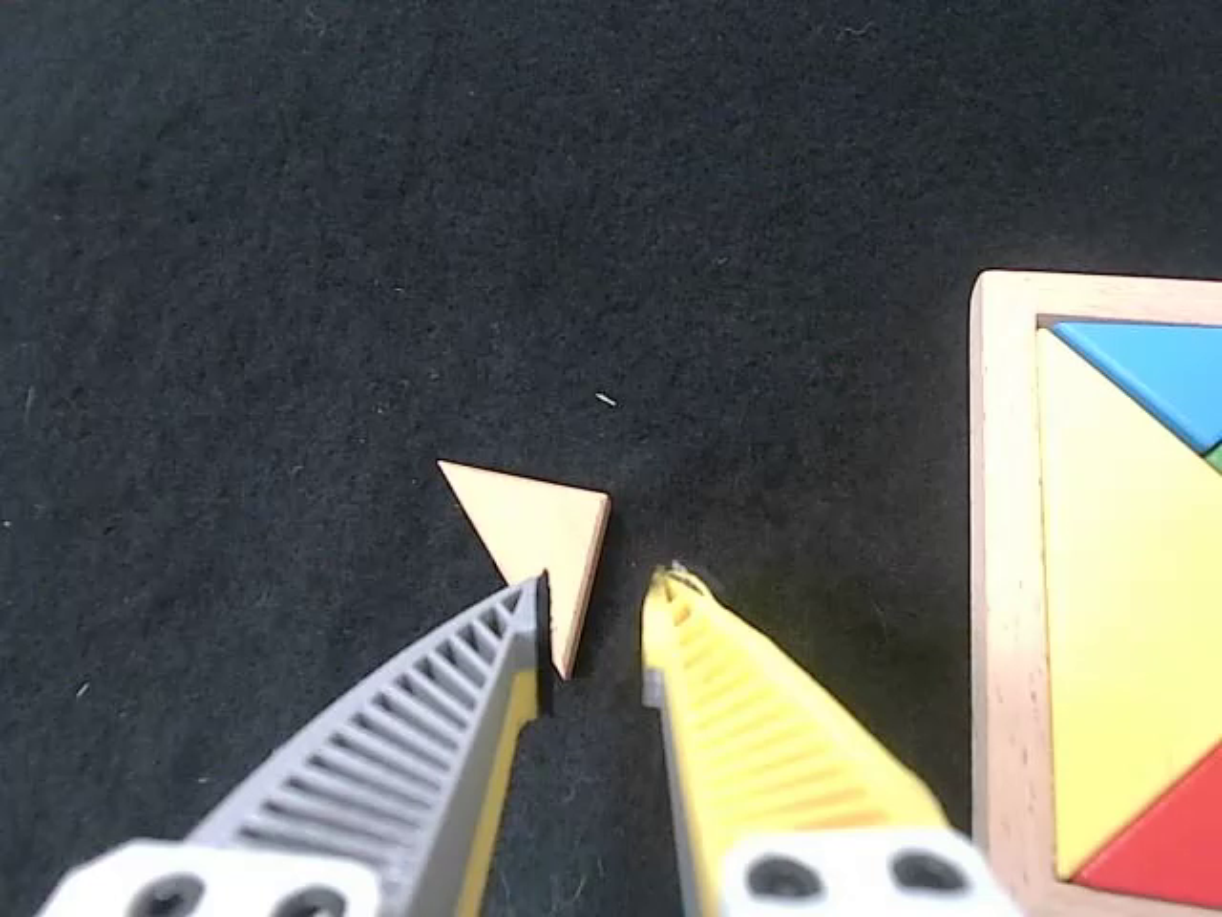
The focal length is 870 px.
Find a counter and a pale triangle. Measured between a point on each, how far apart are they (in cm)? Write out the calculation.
Counter: pixel (289, 230), depth ≈ 20.6 cm
Pale triangle: pixel (539, 539), depth ≈ 16.2 cm
Difference in the image plane ≈ 9.2 cm
Depth difference = 20.6 - 16.2 = 4.4 cm
Straight-line distance = √(difference in the image plane² + depth difference²) = √(9.2² + 4.4²) = 10.2 cm
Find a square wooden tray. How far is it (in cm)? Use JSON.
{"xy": [1001, 572], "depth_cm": 15.1}
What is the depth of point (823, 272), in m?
0.181
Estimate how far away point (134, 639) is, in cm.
17.5
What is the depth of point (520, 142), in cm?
20.6
